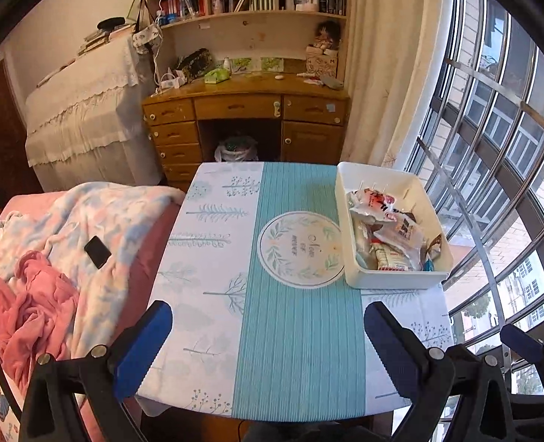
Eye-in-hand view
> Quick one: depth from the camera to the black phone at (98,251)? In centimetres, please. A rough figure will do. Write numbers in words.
Sixty-four centimetres.
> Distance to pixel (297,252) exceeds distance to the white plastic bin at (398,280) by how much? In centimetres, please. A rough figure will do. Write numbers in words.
Ten centimetres.
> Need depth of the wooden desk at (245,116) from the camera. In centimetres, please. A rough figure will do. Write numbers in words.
One hundred eighteen centimetres.
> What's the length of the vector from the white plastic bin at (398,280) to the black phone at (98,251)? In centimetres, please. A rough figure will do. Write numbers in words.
Eighty-nine centimetres.
